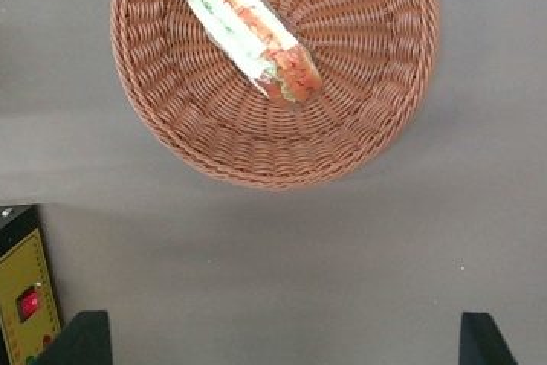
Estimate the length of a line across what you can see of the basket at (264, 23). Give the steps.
True size ~ 29.2 cm
Endpoints: (112, 23), (437, 23)
Size in pixels = 437 - 112 = 325 px
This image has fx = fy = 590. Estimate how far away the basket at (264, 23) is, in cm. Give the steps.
Depth = focal length * true size / size in pixels = 590 * 29.2 / 325 = 53.0 cm
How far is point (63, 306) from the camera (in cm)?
65.8
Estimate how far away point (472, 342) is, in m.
0.132
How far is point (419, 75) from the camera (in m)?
0.544
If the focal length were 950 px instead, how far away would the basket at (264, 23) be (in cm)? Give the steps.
Depth = focal length * true size / size in pixels = 950 * 29.2 / 325 = 85.4 cm
